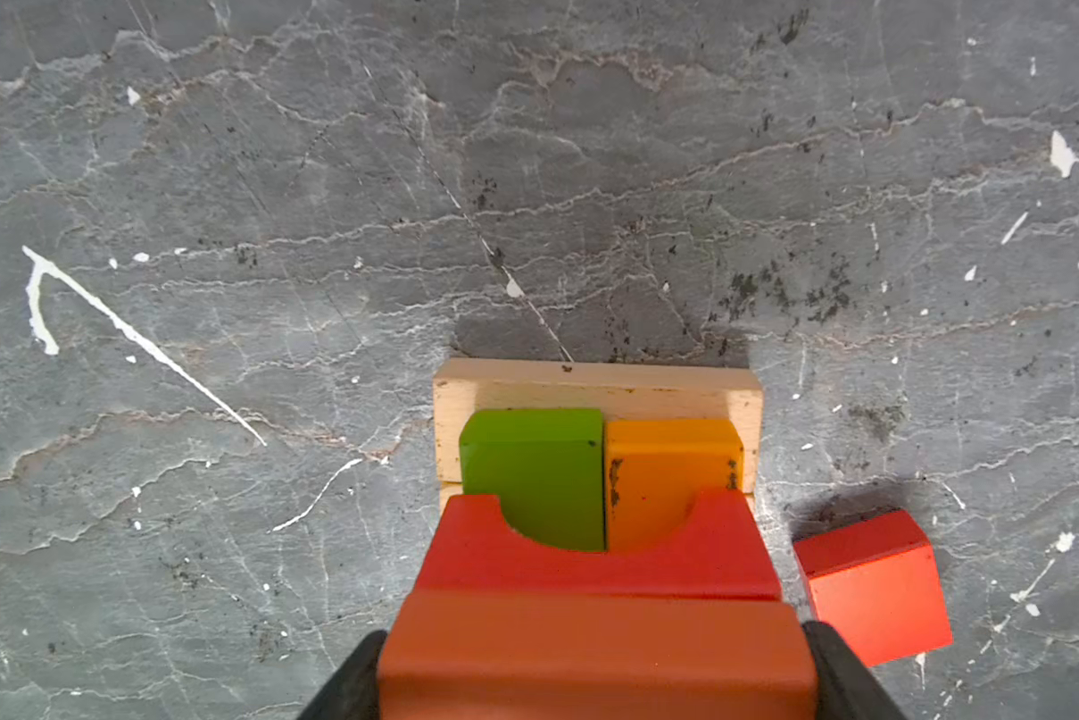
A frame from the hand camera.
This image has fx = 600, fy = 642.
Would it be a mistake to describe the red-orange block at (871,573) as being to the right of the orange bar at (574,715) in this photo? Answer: No.
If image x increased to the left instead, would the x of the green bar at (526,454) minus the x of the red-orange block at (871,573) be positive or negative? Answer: Positive.
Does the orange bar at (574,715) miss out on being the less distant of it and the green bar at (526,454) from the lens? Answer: No.
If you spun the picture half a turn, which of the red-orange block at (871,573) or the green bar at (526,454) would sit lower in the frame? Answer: The green bar.
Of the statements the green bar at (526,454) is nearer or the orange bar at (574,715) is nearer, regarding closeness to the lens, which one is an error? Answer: The green bar is nearer.
